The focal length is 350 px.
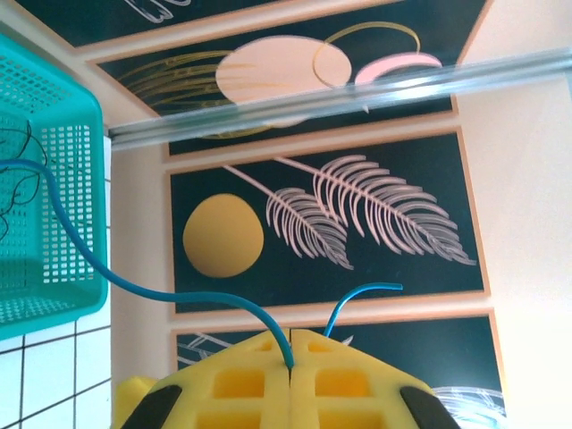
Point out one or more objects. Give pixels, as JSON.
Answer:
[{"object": "blue cable", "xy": [206, 298]}]

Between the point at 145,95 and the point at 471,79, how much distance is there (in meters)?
0.630

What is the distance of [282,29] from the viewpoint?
0.532 meters

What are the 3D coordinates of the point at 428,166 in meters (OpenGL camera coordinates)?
(0.282, 0.097, -0.689)

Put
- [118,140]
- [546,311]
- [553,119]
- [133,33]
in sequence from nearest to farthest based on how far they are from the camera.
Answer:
[133,33] < [546,311] < [553,119] < [118,140]

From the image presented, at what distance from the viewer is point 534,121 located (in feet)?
2.173

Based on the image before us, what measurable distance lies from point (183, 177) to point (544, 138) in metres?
0.729

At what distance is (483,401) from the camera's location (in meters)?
0.614

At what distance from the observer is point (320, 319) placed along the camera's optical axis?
2.265 ft

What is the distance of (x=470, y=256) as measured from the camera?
652mm

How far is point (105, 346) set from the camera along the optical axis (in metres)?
0.685

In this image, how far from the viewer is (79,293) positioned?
53.6 centimetres

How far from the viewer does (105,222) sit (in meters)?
0.568

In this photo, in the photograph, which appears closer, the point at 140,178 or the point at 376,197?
the point at 376,197

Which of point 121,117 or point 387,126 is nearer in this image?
point 387,126

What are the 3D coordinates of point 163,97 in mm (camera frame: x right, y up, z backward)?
(-240, 235, -696)

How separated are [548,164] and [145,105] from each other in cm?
78.9

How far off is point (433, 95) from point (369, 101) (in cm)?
12.5
